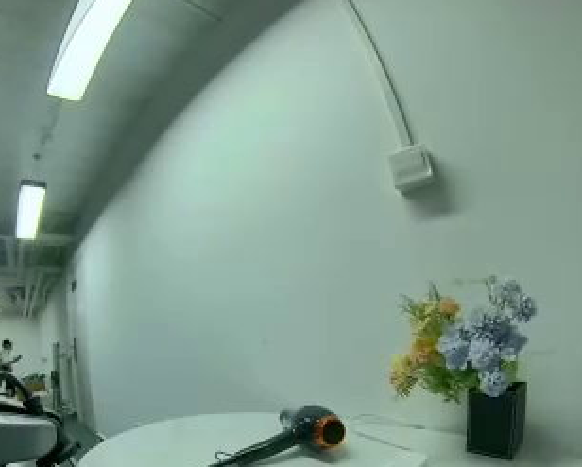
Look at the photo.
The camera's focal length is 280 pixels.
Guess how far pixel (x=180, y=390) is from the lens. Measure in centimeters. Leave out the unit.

123.0

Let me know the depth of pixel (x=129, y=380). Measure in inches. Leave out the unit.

65.8

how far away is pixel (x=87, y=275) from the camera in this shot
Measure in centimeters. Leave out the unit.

266.3

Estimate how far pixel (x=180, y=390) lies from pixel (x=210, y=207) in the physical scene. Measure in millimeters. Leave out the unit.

939

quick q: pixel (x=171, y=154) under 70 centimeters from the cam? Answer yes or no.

no

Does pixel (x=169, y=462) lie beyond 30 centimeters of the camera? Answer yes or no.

yes

